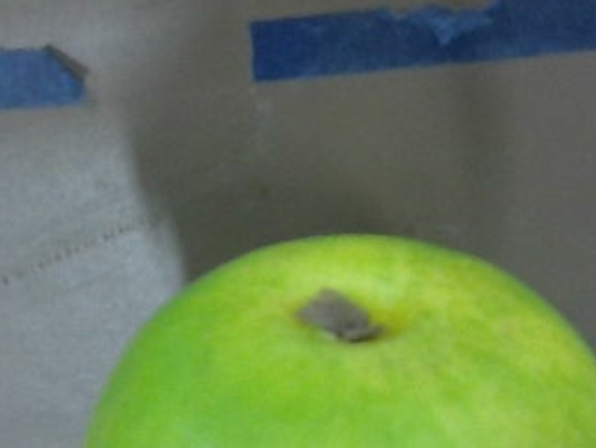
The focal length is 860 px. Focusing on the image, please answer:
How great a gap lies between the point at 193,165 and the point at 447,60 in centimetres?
4.6

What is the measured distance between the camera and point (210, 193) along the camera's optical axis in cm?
14.9

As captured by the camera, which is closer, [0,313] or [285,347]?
[285,347]

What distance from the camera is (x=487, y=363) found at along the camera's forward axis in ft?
0.369

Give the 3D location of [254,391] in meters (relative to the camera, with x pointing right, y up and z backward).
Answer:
(-0.005, -0.021, -0.109)

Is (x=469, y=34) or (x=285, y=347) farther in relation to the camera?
(x=469, y=34)

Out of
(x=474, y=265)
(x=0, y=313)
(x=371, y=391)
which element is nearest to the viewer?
(x=371, y=391)

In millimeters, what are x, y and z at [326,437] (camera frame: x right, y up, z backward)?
(3, -26, -103)

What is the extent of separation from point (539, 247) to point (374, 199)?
0.029m

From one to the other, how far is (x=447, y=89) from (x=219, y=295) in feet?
0.160

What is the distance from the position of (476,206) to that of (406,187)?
12mm

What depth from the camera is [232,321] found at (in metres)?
0.119

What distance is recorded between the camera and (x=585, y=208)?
14.4 cm

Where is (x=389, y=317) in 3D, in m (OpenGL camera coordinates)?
(0.012, -0.013, -0.116)

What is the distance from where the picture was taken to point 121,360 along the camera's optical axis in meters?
0.158

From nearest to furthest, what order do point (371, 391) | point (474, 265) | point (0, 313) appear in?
point (371, 391), point (474, 265), point (0, 313)

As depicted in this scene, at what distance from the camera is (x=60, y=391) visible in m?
0.169

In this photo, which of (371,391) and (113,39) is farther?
(113,39)

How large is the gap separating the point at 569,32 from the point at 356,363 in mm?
62

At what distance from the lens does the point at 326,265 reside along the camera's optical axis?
0.127 metres

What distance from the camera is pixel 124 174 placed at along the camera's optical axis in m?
0.149

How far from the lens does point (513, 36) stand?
13.3cm
